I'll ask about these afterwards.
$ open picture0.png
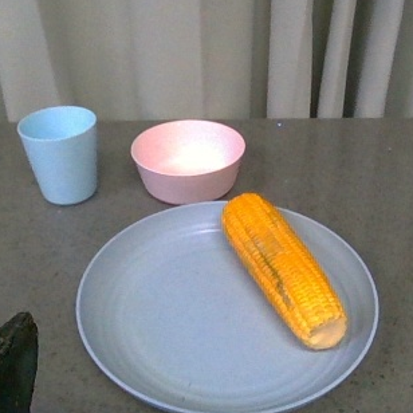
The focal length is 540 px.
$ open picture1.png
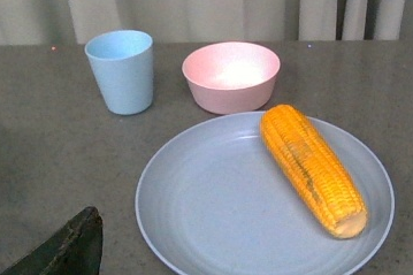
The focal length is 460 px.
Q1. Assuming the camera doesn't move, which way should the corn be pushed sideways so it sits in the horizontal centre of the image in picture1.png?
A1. left

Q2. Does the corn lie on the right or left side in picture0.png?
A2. right

